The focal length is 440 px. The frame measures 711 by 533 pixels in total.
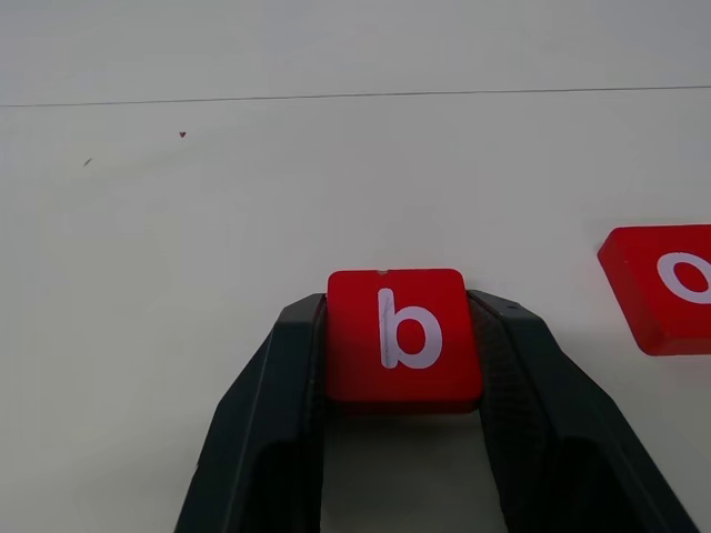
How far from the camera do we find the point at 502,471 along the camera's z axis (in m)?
0.074

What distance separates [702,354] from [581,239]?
0.042 meters

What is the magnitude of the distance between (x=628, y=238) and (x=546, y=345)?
2.48 inches

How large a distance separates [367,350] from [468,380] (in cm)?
2.0

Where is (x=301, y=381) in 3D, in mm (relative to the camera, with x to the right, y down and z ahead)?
(-7, 17, 66)

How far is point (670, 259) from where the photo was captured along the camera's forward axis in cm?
10.8

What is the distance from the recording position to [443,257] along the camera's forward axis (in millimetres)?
126

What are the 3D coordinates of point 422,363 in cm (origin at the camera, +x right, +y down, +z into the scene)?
(1.5, 1.9, 8.6)

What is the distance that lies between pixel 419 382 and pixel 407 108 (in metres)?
0.126

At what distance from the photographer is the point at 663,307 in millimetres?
101

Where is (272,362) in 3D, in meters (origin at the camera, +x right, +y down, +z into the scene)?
(-0.012, 0.015, 0.069)

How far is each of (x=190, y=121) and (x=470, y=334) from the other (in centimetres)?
13.9

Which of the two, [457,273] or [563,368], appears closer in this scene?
[563,368]

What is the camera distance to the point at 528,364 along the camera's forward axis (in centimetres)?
6.7

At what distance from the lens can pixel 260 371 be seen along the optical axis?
0.068 m

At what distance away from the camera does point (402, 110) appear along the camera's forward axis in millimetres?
175

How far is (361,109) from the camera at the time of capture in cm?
17.5

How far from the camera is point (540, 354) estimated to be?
69 mm

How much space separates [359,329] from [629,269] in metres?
0.072

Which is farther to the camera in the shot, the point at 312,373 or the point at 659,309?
the point at 659,309
